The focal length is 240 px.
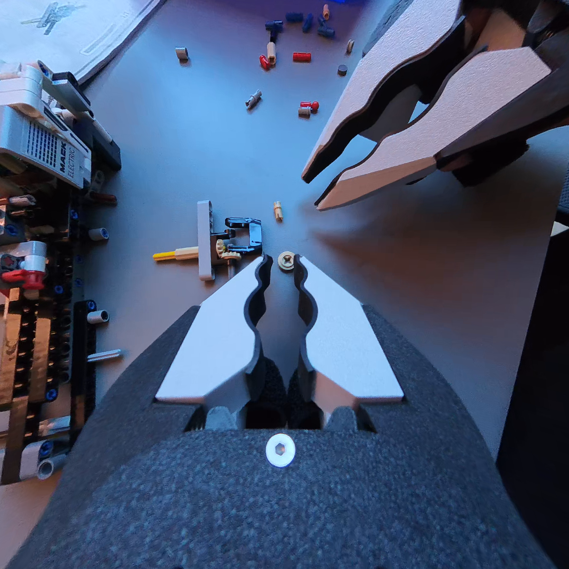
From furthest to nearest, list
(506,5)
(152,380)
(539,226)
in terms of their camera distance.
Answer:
(539,226)
(506,5)
(152,380)

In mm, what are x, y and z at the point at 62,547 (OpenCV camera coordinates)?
(-36, 42, 39)

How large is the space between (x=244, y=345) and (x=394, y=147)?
11.4 centimetres

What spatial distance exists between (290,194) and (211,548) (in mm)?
174

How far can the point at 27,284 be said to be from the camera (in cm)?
11.5

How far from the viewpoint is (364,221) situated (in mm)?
169

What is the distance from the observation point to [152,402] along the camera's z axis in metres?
0.06

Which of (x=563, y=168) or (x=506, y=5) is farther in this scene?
(x=563, y=168)

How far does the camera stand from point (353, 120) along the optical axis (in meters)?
0.13

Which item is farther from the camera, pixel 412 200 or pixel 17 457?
pixel 412 200

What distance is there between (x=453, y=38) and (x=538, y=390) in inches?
7.39

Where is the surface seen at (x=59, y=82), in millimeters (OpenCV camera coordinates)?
(-119, -107, 126)

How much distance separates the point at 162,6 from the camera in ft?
0.73

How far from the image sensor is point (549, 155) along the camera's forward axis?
184 mm

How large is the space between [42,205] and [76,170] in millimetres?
26

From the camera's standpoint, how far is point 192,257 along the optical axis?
15.6 cm

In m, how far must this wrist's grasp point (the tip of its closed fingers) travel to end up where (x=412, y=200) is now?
0.11

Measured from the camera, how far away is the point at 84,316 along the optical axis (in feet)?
0.47

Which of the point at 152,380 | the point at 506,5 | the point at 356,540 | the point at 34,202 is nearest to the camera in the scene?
the point at 356,540

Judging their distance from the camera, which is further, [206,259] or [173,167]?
[173,167]

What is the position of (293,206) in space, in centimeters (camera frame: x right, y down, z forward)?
(0.7, -5.6, 17.1)

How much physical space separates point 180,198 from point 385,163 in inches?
5.36

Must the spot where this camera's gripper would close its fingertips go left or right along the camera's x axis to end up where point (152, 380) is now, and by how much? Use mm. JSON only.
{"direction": "left", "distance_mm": 37}

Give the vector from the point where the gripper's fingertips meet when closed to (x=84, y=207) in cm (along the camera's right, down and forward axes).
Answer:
(-14.1, -4.0, 1.6)

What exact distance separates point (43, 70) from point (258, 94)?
0.427 feet

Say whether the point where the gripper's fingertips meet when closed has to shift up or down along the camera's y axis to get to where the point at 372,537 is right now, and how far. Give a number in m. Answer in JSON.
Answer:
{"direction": "down", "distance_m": 0.056}

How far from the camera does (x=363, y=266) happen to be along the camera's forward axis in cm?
16.0
